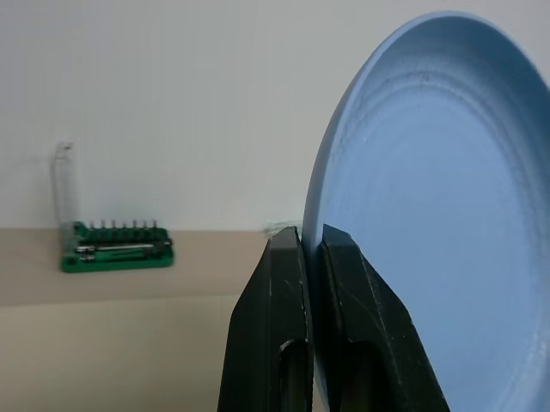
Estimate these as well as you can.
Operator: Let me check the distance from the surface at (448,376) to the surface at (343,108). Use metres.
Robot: around 0.119 meters
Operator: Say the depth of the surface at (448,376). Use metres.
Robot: around 0.139 meters
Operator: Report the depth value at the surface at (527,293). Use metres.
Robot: around 0.175 meters
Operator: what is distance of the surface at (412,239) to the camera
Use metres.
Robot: around 0.136 meters
